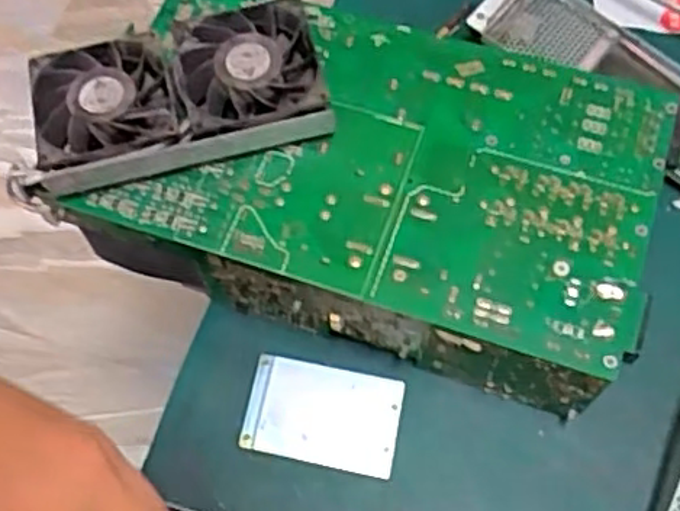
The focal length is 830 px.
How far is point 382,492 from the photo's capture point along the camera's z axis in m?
0.588

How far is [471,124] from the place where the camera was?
573mm

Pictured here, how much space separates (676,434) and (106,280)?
1.083 meters

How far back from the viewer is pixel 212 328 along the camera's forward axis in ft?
2.106

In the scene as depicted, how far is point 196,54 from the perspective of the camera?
56.3 centimetres

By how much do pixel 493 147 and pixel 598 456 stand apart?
0.754 ft

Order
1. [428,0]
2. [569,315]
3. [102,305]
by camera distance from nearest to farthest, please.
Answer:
[569,315], [428,0], [102,305]

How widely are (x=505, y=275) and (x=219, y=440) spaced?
0.241 meters

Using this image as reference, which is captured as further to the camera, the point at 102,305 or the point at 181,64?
the point at 102,305

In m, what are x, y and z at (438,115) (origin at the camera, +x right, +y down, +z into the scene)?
(0.068, -0.096, 0.576)

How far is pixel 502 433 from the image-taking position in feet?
1.974

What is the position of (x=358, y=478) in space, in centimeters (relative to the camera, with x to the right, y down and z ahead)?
(1.3, 15.8, 59.2)

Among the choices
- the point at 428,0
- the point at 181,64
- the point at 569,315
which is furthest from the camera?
the point at 428,0

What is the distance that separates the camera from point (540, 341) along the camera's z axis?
508 mm

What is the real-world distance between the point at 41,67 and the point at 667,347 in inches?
19.31

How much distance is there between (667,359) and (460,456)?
0.560ft

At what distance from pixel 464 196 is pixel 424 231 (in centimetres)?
3.7

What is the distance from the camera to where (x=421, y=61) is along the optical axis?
0.595m

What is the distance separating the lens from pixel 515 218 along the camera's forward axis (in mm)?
544

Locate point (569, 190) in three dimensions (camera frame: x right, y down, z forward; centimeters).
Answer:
(14.9, -4.2, 55.0)

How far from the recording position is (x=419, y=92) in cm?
58.5

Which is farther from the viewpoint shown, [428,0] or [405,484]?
[428,0]

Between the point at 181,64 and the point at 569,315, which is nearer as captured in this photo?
the point at 569,315
